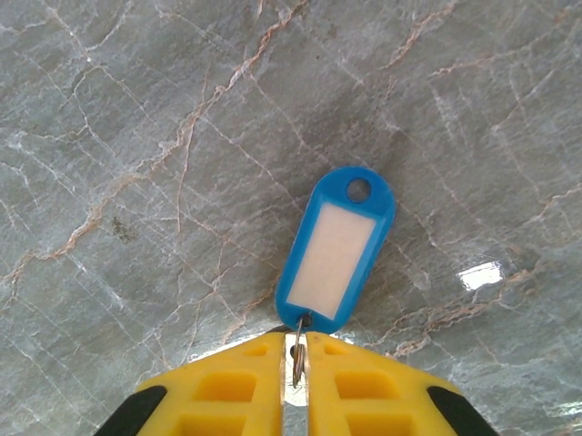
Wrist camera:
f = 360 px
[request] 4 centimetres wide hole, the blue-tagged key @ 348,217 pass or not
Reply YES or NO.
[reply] YES
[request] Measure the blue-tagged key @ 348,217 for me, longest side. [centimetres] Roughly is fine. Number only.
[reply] 4
